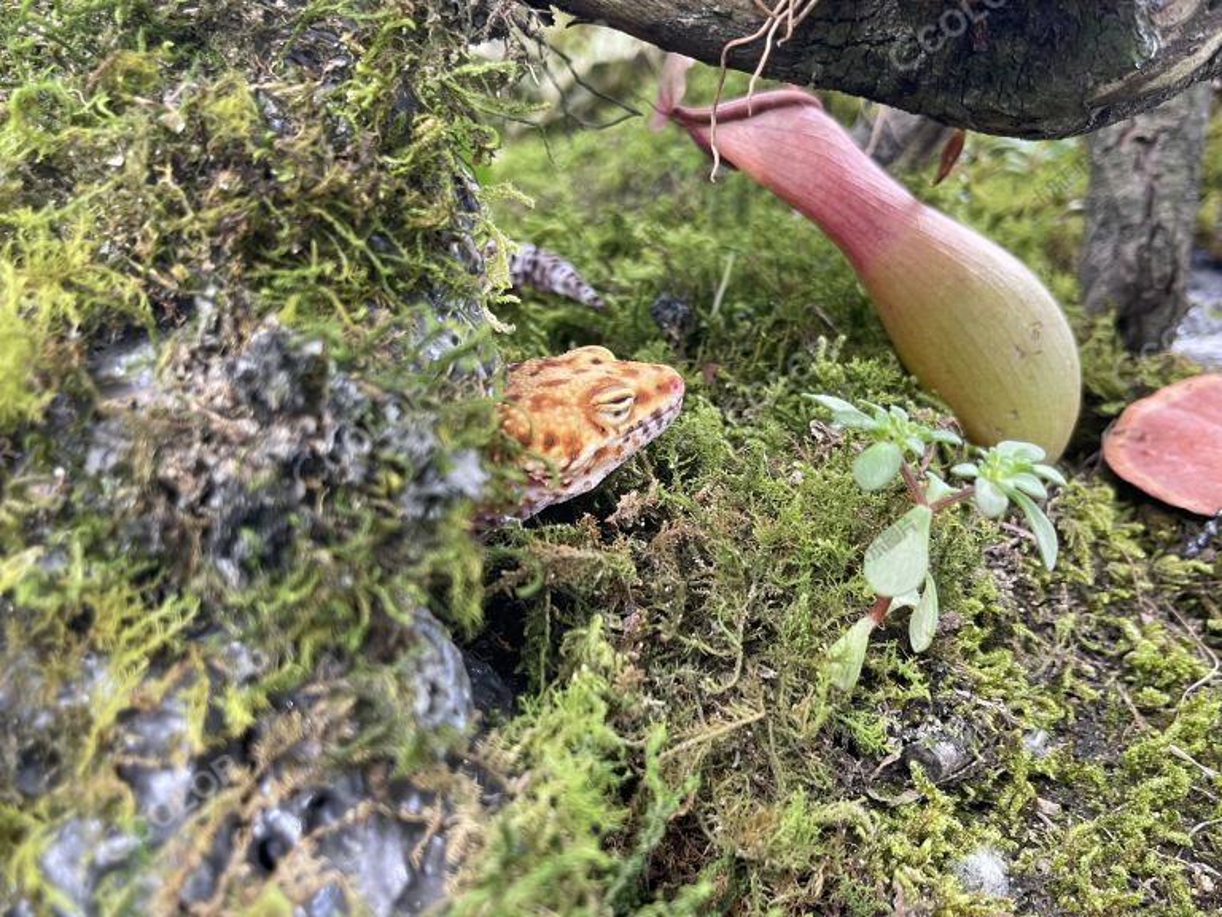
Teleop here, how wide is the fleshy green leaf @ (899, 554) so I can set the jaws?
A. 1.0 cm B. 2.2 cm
A. 1.0 cm
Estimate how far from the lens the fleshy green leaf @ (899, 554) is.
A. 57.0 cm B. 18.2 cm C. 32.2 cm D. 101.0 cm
B. 18.2 cm
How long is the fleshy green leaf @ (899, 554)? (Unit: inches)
0.6 in
